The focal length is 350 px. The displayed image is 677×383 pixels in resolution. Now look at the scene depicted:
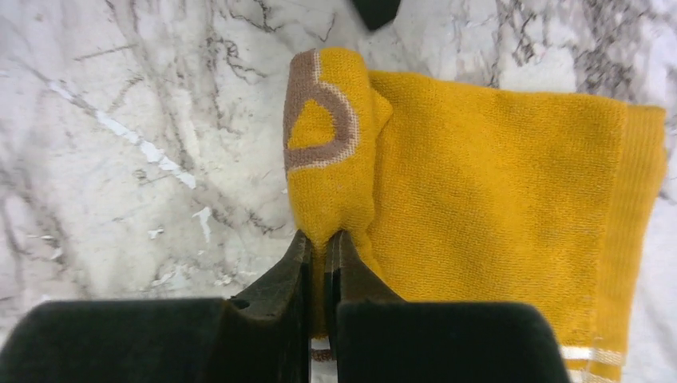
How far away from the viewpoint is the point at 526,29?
0.180 meters

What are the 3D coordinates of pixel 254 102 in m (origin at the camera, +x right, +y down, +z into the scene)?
(-0.044, -0.047, 0.177)

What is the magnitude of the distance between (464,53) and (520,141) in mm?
54

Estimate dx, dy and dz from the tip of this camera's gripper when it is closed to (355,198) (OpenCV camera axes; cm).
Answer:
(1.3, -1.7, -0.6)

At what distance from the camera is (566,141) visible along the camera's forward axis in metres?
0.169

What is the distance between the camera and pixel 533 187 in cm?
17.1

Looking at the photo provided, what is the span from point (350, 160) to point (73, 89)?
14.9cm

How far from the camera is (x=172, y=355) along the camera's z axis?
3.0cm

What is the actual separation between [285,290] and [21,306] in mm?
178

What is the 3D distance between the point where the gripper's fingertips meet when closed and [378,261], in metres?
0.034

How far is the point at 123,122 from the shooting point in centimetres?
17.5

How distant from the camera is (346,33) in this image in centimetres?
17.8

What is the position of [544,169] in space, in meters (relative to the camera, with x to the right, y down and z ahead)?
(0.101, -0.012, 0.170)

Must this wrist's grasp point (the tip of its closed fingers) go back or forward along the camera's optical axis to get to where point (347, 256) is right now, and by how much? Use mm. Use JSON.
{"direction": "back", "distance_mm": 40}

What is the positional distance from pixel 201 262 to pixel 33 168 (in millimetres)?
98

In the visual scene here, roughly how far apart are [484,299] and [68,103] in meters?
0.230

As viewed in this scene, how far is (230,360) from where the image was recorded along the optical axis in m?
0.035

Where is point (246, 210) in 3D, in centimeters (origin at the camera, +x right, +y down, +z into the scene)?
(-4.8, 0.8, 17.7)

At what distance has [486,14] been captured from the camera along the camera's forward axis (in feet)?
0.589

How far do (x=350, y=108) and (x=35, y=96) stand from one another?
0.163m

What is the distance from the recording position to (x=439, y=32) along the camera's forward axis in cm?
17.9

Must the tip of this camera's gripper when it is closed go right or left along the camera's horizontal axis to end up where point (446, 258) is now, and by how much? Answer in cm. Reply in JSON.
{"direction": "right", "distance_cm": 5.8}
